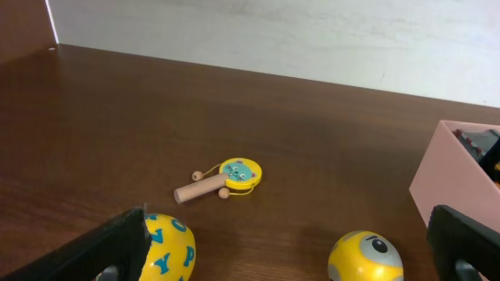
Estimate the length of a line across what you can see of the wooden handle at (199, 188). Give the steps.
Physical size ~ 5.6 cm
Endpoints: (175, 197), (227, 178)
Apparent size = sqrt((227 - 175)**2 + (197 - 178)**2) = 55 px
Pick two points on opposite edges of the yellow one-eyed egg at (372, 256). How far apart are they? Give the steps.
Physical size ~ 5.3 cm
Endpoints: (329, 256), (398, 256)
Apparent size = 398 - 329 = 69 px
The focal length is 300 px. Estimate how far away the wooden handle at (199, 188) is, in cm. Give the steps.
Depth = focal length * physical size / apparent size = 300 * 5.6 / 55 = 30.5 cm
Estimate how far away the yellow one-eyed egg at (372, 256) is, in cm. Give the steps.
Depth = focal length * physical size / apparent size = 300 * 5.3 / 69 = 23.0 cm
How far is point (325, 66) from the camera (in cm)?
60.8
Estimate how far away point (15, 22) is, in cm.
54.7
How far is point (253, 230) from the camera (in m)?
0.290
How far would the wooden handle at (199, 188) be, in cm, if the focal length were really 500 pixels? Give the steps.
Depth = focal length * physical size / apparent size = 500 * 5.6 / 55 = 50.9 cm
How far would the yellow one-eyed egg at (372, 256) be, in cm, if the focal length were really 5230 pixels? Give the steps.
Depth = focal length * physical size / apparent size = 5230 * 5.3 / 69 = 401.7 cm
